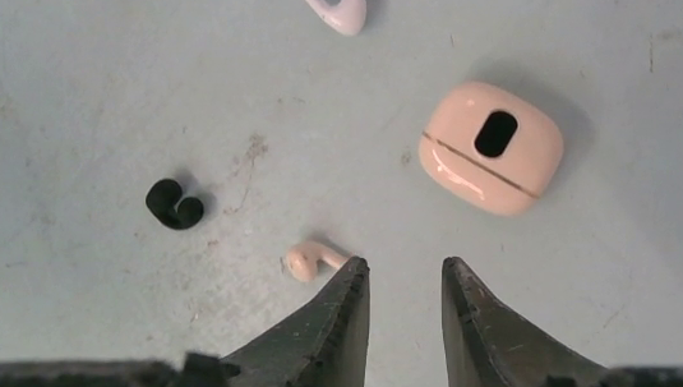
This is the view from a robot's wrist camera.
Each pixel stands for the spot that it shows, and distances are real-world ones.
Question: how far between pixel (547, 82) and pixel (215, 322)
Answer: 191 millimeters

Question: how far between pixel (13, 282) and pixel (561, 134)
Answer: 291 millimeters

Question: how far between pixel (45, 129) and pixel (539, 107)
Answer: 245 millimeters

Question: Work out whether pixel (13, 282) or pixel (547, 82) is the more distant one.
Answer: pixel (13, 282)

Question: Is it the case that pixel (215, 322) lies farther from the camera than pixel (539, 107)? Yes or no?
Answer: yes

